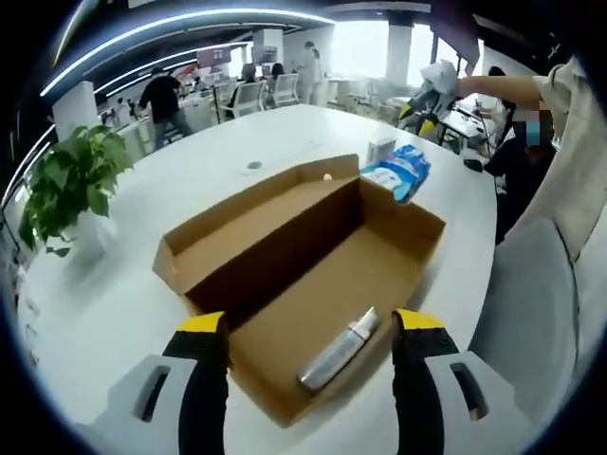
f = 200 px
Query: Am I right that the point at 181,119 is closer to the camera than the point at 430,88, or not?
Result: No.
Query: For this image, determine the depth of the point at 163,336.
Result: Approximately 19.2 centimetres.
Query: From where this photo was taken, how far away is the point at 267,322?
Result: Approximately 22.5 centimetres.
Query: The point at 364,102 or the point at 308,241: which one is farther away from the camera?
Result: The point at 364,102.
